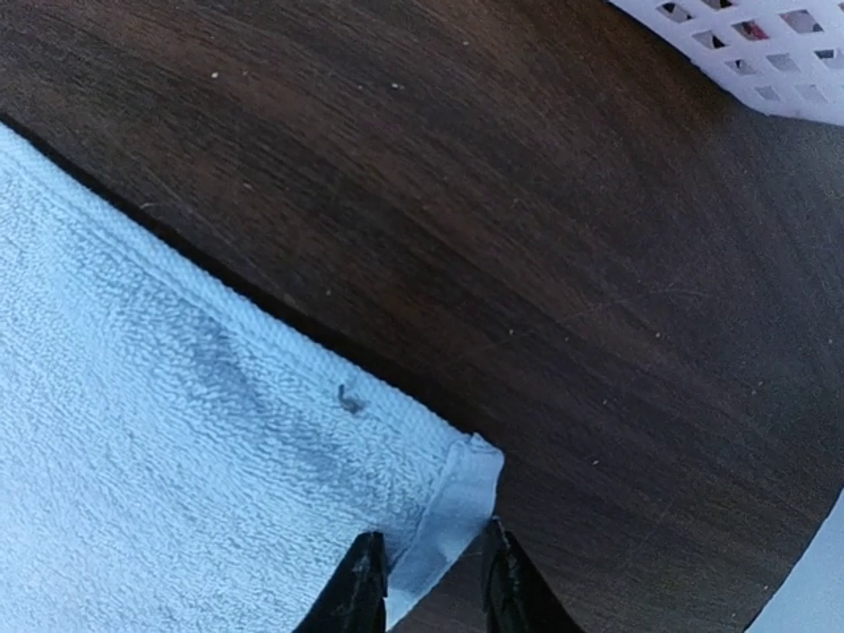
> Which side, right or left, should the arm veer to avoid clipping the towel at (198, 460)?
right
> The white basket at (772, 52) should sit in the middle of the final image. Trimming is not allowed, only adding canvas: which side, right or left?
right
